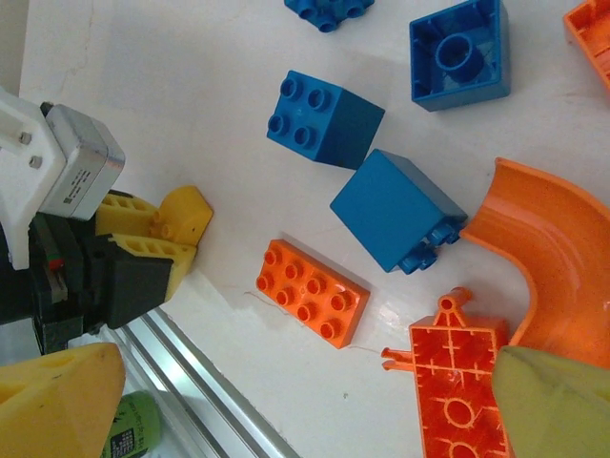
**Give me the depth of the small blue block at (x=322, y=121). A rough figure will do.**
15 centimetres.

**Could you estimate how far the orange plate at (x=327, y=301) is from the camera? A rough figure will do.**
19 centimetres.

**Am I right that the small blue block at (x=322, y=121) is wider than 5 centimetres? Return a boolean.**
False

